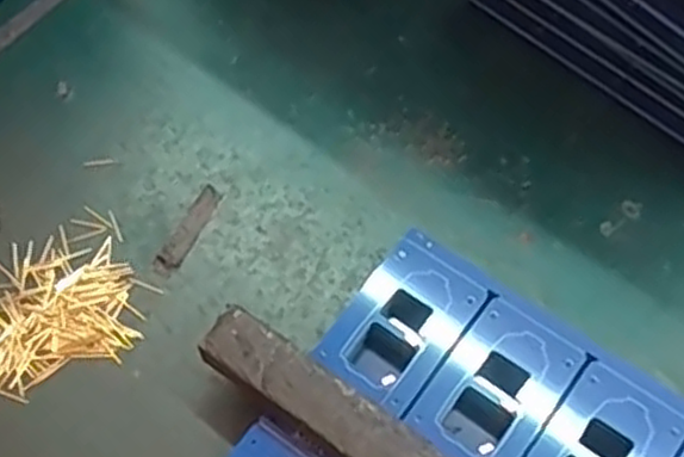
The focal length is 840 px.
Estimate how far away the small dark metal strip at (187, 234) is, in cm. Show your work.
Opposite edges: (216, 189), (160, 271)
Real size ≈ 4.1 cm
Size in pixels = √((216 − 160)² + (271 − 189)²) = 99 px
Distance from the camera = focal length × real size / size in pixels = 840 × 4.1 / 99 = 34.8 cm
